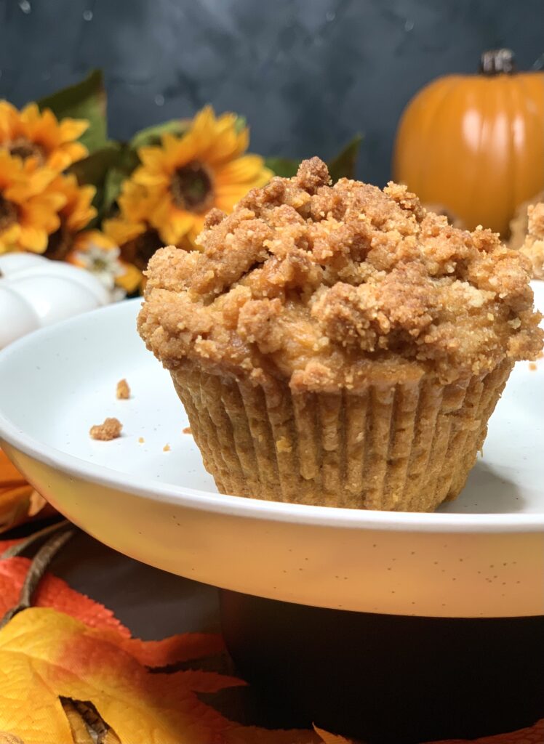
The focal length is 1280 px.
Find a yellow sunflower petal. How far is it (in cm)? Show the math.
Position in the image: (241, 171)
Edges: (215, 178), (264, 163)
Size in the image = sqrt((264 - 215)**2 + (178 - 163)**2) = 51 px
Actual size ~ 2.7 cm
Depth = focal length * actual size / size in the image = 1280 * 2.7 / 51 = 67.8 cm
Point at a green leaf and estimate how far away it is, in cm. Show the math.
Position in the image: (83, 107)
Edges: (70, 86), (104, 145)
Size in the image = sqrt((104 - 70)**2 + (145 - 86)**2) = 68 px
Actual size ~ 3.8 cm
Depth = focal length * actual size / size in the image = 1280 * 3.8 / 68 = 71.5 cm
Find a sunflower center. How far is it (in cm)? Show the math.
Position in the image: (192, 187)
Edges: (189, 163), (195, 211)
Size in the image = sqrt((195 - 189)**2 + (211 - 163)**2) = 48 px
Actual size ~ 2.6 cm
Depth = focal length * actual size / size in the image = 1280 * 2.6 / 48 = 69.3 cm
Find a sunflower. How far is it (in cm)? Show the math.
Position in the image: (188, 179)
Edges: (113, 233), (248, 134)
Size in the image = sqrt((248 - 113)**2 + (233 - 134)**2) = 167 px
Actual size ~ 8.8 cm
Depth = focal length * actual size / size in the image = 1280 * 8.8 / 167 = 67.4 cm
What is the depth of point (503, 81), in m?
0.81
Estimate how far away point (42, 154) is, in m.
0.66
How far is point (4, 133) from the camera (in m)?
0.64
